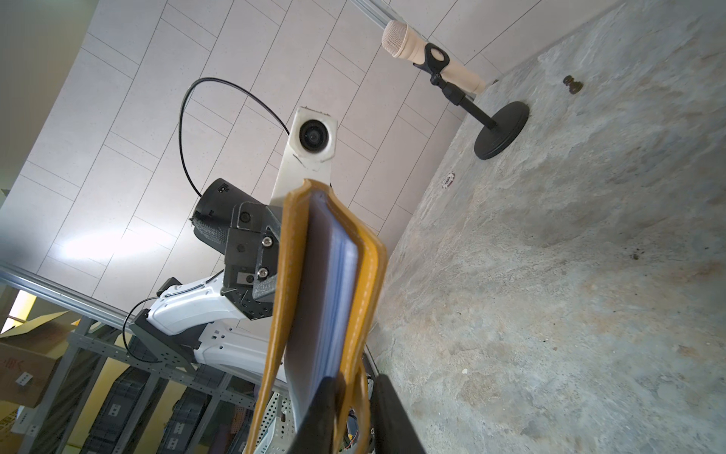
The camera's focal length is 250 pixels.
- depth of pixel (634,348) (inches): 8.4
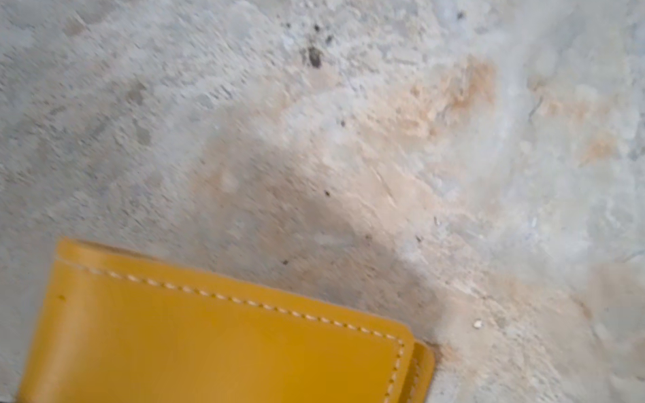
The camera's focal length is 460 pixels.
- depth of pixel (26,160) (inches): 7.4
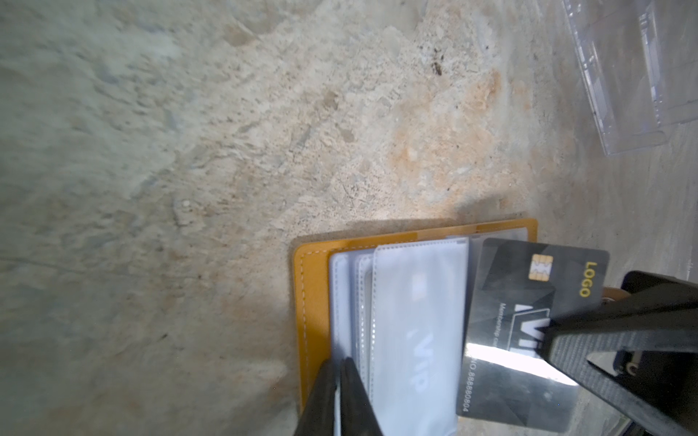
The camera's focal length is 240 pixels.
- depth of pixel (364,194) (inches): 3.8
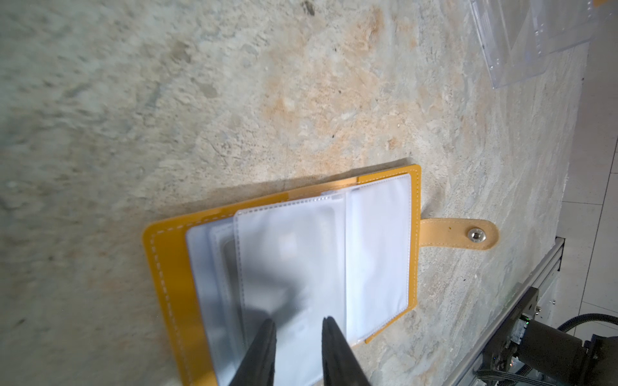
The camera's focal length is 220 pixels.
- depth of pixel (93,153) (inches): 2.5
